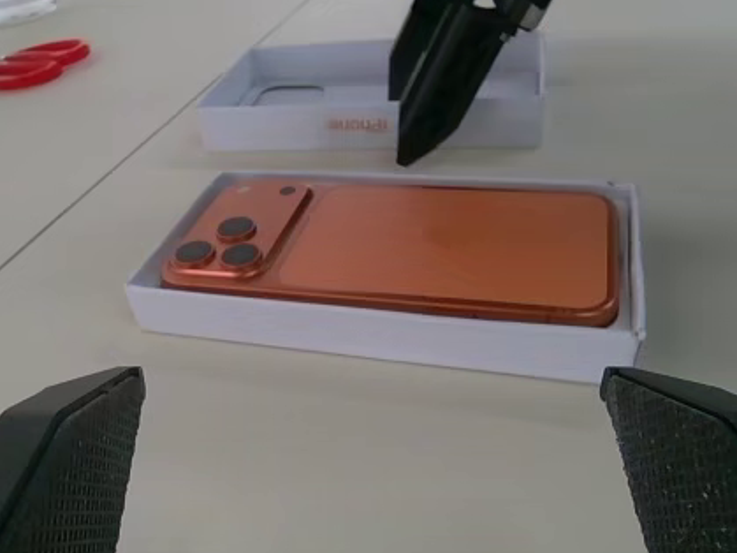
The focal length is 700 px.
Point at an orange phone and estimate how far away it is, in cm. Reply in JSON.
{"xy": [491, 254], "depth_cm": 23.2}
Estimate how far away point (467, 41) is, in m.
0.28
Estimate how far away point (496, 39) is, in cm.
28.2
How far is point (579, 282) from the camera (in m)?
0.21
